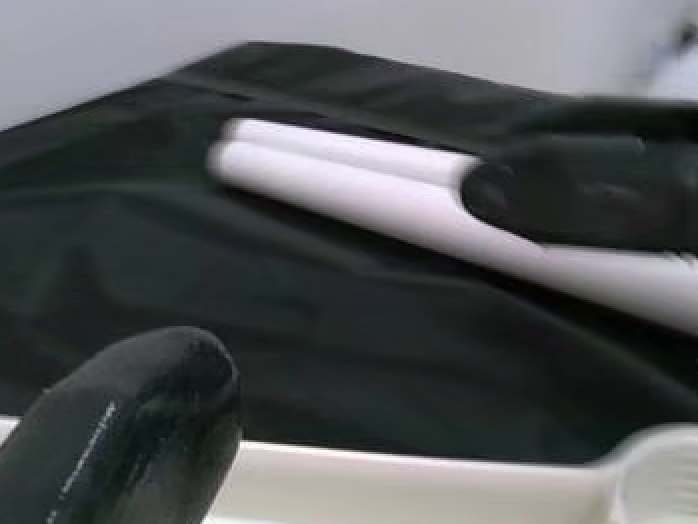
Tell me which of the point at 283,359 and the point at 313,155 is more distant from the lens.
That's the point at 313,155.
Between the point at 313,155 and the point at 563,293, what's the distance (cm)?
About 15.2 cm, straight-line.
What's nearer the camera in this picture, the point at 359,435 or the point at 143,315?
The point at 359,435 sits closer.
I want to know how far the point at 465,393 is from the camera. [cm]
That's 28.6 cm.
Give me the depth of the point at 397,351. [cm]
30.8 cm.
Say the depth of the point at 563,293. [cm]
32.5 cm, roughly.
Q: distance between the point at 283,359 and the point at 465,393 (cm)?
My estimate is 7.0 cm.
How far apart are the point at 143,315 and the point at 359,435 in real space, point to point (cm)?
The distance is about 11.7 cm.
